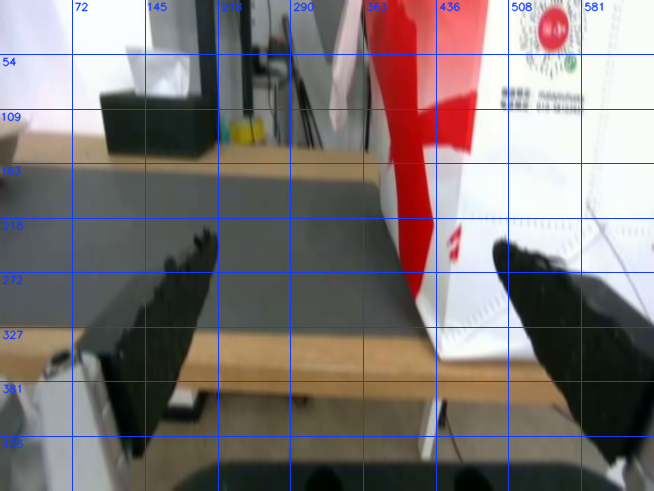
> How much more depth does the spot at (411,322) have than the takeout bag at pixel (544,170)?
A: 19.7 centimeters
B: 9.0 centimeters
B
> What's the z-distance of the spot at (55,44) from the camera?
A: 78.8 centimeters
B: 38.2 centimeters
A
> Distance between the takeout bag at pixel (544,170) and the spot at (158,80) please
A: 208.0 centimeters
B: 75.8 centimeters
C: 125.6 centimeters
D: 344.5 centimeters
B
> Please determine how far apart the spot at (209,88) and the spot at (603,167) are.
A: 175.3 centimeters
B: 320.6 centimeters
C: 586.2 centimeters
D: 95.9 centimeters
D
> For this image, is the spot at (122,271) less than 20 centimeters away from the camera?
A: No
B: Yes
A
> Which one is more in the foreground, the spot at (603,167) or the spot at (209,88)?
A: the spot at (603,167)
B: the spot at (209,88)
A
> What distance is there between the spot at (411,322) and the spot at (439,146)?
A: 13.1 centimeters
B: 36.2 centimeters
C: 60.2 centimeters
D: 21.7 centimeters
A
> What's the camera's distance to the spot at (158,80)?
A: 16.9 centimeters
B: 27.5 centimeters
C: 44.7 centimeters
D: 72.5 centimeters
D
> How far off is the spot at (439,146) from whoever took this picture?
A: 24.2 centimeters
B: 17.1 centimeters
A
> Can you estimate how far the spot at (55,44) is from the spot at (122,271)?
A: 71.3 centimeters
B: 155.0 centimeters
A
